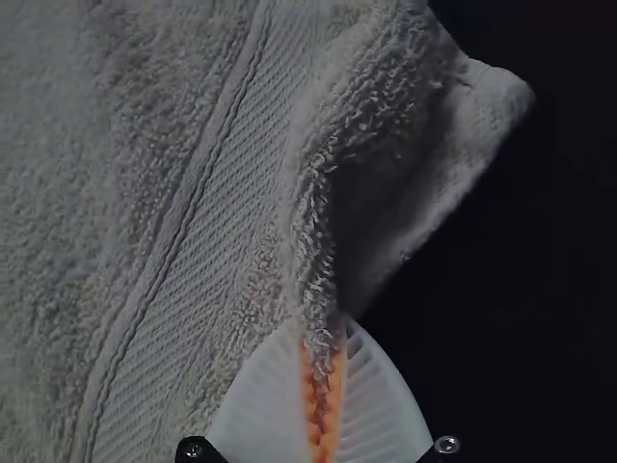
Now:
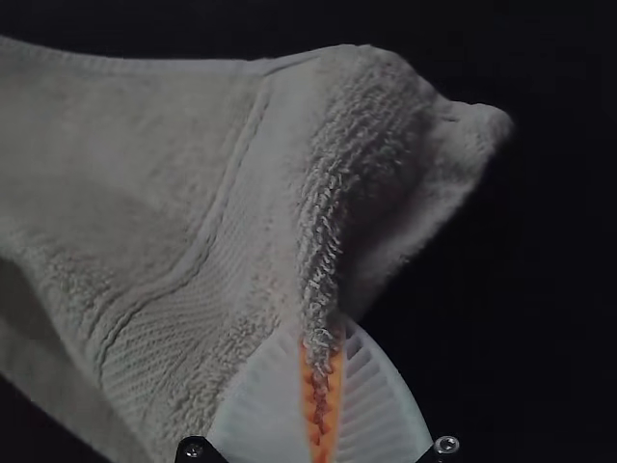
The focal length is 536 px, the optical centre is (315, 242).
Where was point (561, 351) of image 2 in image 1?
out of view
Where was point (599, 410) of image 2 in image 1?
out of view
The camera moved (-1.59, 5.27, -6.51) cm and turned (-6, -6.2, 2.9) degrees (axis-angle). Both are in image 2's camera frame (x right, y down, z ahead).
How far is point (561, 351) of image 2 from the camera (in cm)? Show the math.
In image 1: out of view, so can't triangulate
Depth by eye ~ 15.4 cm
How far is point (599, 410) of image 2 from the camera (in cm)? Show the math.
In image 1: out of view, so can't triangulate
Depth by eye ~ 14.6 cm
